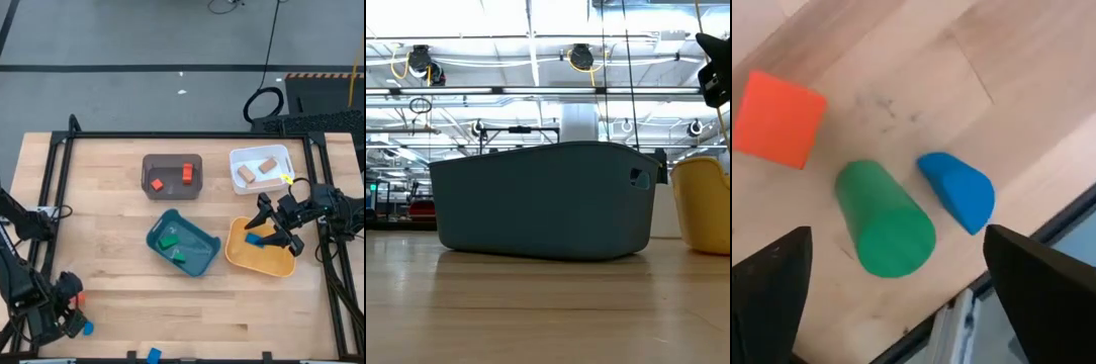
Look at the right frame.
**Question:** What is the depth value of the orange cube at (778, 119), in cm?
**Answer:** 11.6cm.

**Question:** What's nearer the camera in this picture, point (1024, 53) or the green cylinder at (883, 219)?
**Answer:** That's the green cylinder at (883, 219).

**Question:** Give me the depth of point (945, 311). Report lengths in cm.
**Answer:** Roughly 21.0cm from the viewpoint.

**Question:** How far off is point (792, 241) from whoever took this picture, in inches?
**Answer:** Somewhere near 3.4in.

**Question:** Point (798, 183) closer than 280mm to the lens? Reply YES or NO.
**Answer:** YES

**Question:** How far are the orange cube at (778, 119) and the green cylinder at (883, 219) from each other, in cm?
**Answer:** I'd say 5.4cm.

